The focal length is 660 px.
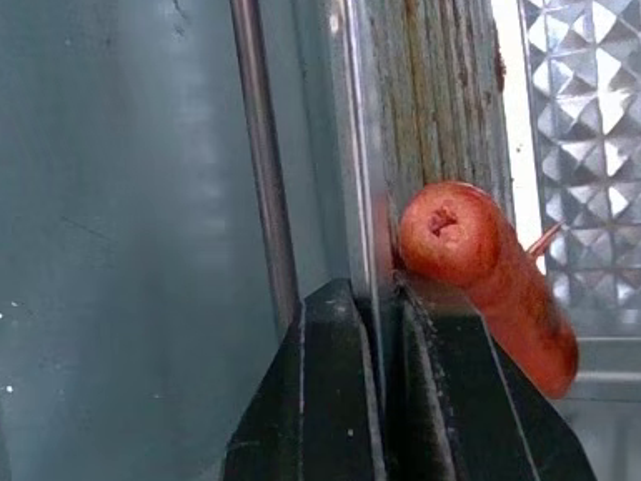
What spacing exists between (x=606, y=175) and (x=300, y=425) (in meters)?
0.227

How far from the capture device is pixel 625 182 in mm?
253

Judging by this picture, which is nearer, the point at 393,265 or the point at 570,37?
the point at 393,265

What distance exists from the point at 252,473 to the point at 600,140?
23.1 cm

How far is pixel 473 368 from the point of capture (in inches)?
2.72

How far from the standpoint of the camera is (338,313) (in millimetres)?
78

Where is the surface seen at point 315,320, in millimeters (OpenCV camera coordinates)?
(-1, 9, 77)

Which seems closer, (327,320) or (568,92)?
(327,320)

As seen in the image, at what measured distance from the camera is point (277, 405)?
0.067 metres

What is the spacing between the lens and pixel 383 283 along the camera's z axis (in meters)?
0.083

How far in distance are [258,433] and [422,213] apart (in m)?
0.044

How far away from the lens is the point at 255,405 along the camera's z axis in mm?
69

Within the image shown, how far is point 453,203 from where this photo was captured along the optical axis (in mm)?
98

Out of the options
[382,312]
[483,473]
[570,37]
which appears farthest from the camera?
[570,37]

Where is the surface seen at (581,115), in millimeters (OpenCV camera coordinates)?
(102, -49, 254)

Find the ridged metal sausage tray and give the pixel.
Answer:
[433, 42]

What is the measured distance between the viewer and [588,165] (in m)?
0.258
